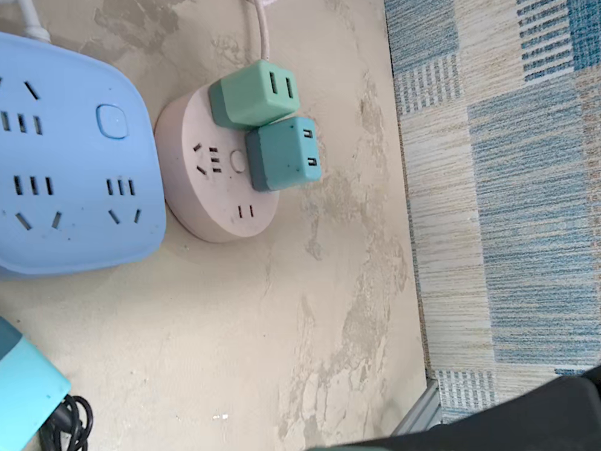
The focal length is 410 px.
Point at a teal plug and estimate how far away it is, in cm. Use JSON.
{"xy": [282, 146], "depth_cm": 27.8}
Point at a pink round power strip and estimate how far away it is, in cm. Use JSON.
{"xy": [225, 211], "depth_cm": 27.4}
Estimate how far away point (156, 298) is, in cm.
25.8
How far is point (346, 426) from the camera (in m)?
0.45
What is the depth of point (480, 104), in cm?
64.1
